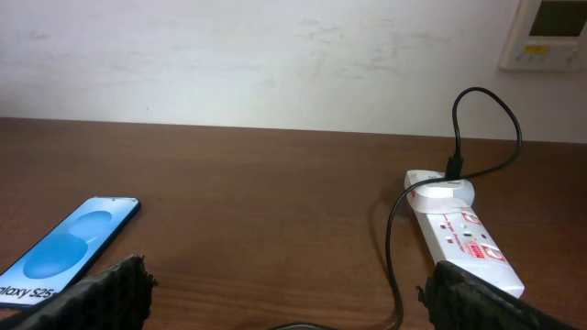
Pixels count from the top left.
The separation between the fingertips and the white adapter near (459, 241) measures 28 cm.
Counting only the direction the gripper points, the phone near (56, 262) is ahead of the jaw tips by 16 cm.
The side offset from the fingertips to the phone near (56, 262) works out to 24 cm left.
